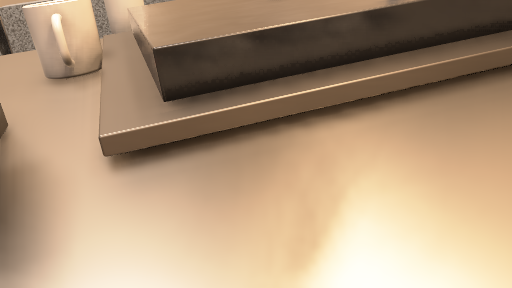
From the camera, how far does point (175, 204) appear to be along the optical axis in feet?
0.825

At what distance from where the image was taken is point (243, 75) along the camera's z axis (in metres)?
0.374

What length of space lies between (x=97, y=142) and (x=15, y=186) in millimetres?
74

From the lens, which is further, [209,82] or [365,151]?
[209,82]

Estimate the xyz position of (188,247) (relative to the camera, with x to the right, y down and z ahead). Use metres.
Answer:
(-0.031, 0.048, 0.212)

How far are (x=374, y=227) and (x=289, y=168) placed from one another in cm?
7.8

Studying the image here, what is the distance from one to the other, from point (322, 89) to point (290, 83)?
0.032 meters

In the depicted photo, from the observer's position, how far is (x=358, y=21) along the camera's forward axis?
0.388m

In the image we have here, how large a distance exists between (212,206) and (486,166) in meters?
0.147

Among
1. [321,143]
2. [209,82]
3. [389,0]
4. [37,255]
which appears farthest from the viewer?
[389,0]

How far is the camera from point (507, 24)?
0.433m

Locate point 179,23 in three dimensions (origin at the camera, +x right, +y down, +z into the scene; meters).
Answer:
(-0.078, -0.122, 0.467)

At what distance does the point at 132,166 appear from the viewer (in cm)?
30.8

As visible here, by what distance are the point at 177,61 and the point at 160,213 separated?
150 millimetres

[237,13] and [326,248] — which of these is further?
[237,13]

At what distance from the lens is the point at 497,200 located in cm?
21.4

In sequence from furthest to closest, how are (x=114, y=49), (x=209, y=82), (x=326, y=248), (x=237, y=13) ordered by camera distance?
1. (x=114, y=49)
2. (x=237, y=13)
3. (x=209, y=82)
4. (x=326, y=248)

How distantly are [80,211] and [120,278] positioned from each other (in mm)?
76

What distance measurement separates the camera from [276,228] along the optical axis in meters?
0.217

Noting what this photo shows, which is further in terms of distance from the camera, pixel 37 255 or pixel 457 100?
pixel 457 100

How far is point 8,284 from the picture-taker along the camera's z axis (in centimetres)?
20.3

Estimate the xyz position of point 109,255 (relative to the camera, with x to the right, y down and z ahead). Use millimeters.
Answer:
(-68, 52, 214)

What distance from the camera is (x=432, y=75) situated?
1.207 ft
